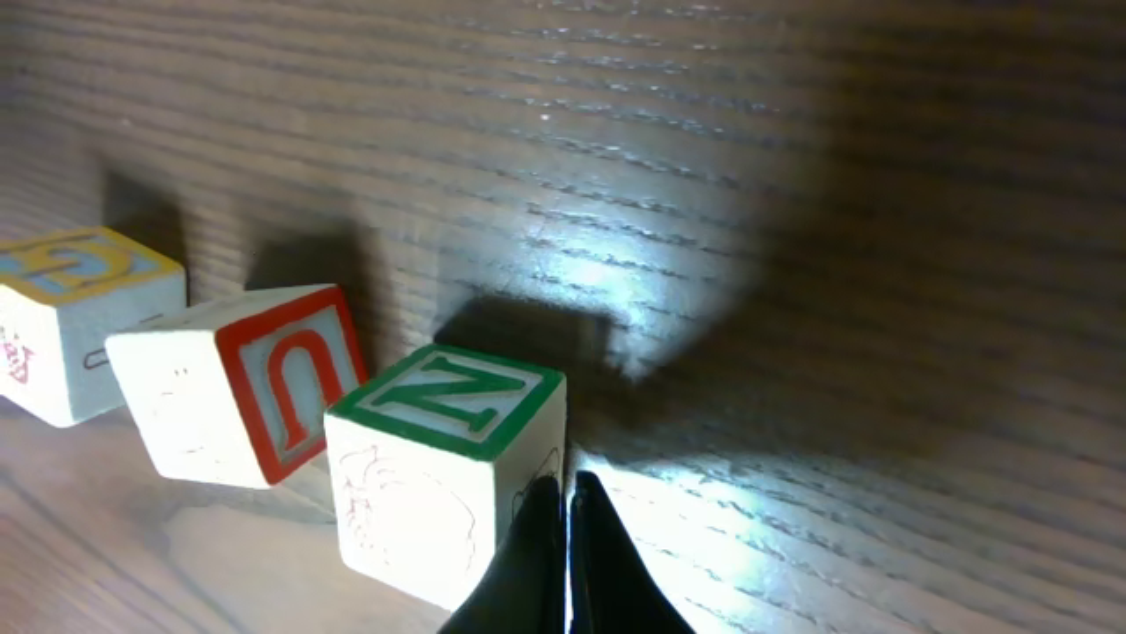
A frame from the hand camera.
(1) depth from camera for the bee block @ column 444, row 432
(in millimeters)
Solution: ~84 mm
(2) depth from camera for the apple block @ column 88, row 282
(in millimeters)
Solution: ~117 mm
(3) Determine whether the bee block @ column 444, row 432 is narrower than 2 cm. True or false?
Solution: False
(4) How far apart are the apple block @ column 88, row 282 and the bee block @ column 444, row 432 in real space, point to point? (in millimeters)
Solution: ~91 mm
